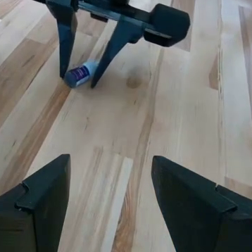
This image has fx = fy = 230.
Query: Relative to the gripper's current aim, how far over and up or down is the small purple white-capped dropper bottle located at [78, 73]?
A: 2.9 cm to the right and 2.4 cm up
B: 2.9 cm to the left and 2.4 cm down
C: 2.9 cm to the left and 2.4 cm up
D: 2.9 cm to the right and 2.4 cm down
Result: C
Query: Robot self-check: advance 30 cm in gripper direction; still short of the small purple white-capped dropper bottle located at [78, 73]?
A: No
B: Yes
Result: A
